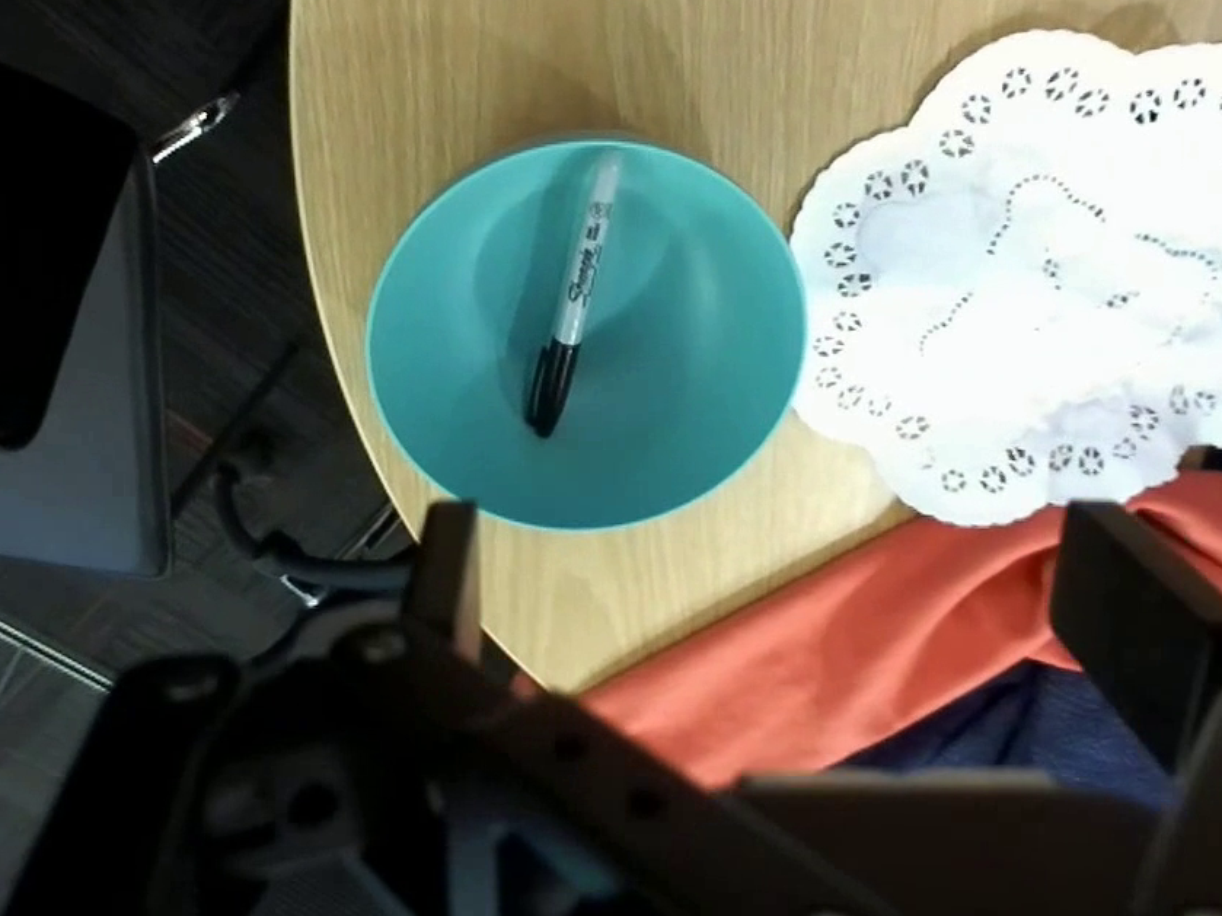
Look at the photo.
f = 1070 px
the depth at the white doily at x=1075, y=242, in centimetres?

It's 46.9 centimetres away.

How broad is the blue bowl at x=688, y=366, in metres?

About 0.171 metres across.

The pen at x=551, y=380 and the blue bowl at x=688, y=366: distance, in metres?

I'd say 0.066 metres.

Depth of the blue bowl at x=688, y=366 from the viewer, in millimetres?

Its depth is about 471 millimetres.

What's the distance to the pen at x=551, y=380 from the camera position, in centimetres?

44.5 centimetres.

